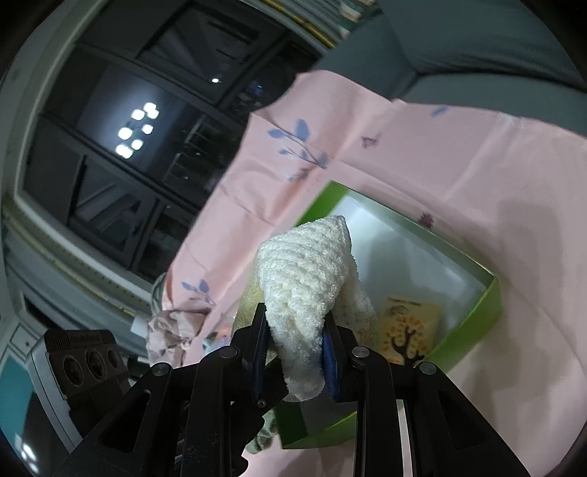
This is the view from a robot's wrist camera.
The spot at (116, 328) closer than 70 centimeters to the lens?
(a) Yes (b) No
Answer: b
